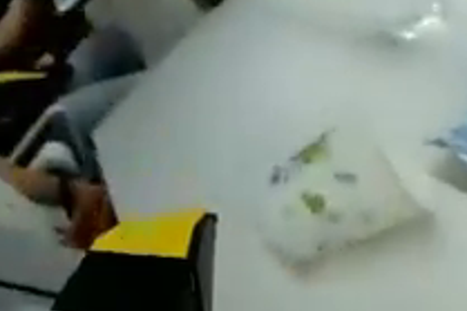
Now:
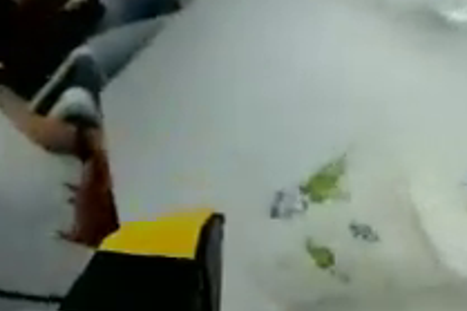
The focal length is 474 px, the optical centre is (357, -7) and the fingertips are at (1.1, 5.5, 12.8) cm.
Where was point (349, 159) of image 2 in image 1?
[331, 129]
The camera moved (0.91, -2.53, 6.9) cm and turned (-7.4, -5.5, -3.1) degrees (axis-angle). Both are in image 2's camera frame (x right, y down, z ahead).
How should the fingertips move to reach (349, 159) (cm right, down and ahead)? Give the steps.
Same point in image 1: (331, 129)
Lens distortion: small
Without the rotation = (331, 129) rotated by (7.4, 5.5, 3.1) degrees = (371, 64)
Parallax in y = 64 - 159 = -95 px
Pixels from centre = 64 - (-7) = 71 px
Depth = (focal length * move down - pixels from centre * move ahead) / parallax = (474 * (-2.53) - 71 * 6.9) / (-95) = (-1199.22 - 489.9) / (-95) = -1689.12 / (-95) = 17.8 cm
Right of the camera: about -0.3 cm
Down from the camera: about 6.5 cm
Offset = (right, down, depth) - fingertips = (-0.3, 6.5, 17.8) - (1.1, 5.5, 12.8) = (-1.4, 1.0, 5.0) cm
Between the fingers? no
